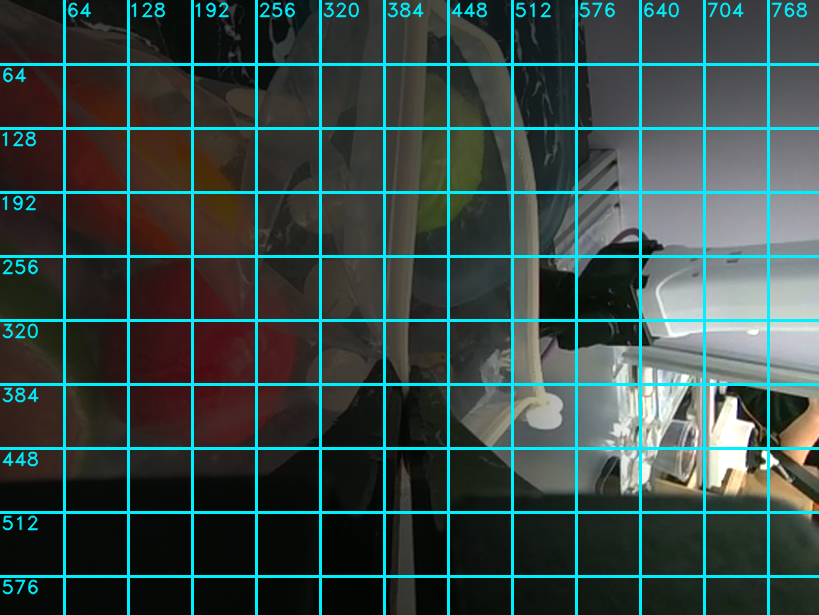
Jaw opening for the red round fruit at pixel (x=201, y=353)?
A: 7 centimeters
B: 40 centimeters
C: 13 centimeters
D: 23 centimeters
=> A
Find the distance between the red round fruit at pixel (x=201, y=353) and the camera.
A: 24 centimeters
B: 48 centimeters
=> A
